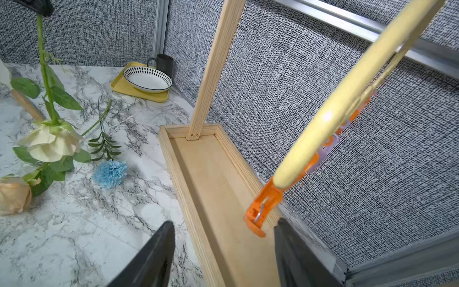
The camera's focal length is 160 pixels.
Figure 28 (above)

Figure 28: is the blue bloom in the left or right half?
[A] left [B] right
A
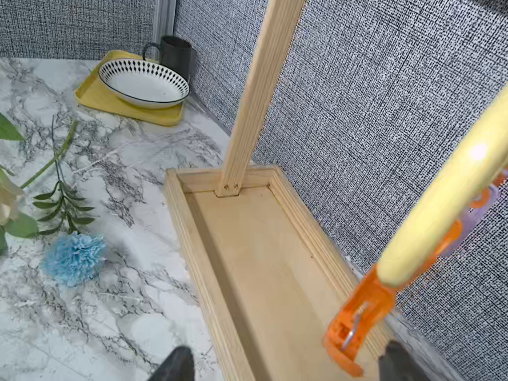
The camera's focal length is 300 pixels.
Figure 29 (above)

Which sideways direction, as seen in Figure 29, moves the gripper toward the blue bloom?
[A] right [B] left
B
